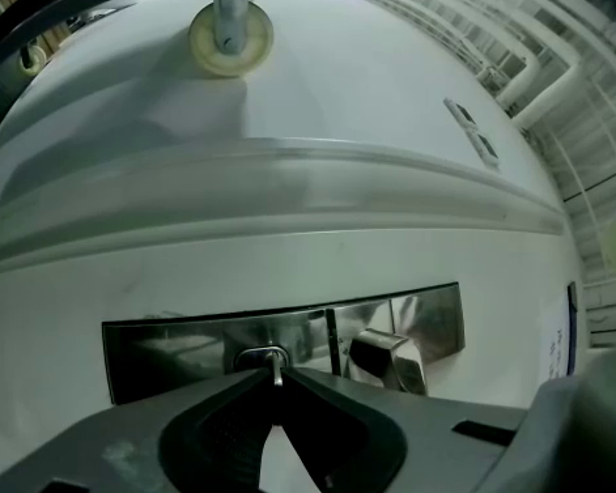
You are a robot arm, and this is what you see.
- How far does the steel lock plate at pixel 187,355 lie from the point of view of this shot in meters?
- ~0.103 m
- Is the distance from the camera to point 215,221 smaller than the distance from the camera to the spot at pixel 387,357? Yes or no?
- no
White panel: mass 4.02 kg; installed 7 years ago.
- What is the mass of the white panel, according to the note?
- 4.02 kg
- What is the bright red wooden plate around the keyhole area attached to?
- The plate is shiny silver metal, not red wood.
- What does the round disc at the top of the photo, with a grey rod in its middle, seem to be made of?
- It seems to be made of plastic or rubber.
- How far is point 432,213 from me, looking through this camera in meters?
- ~0.217 m
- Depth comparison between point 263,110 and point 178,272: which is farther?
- point 263,110
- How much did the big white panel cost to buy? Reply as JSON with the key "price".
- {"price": "can't tell from the photo"}
